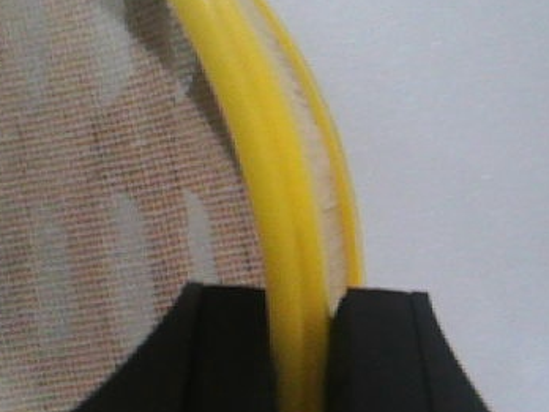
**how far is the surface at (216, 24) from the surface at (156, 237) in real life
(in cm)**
7.5

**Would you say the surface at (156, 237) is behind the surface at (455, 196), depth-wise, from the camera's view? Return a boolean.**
False

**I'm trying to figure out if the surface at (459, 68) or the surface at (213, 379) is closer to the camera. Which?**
surface at (213, 379)

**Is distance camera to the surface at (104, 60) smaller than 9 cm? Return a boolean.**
False

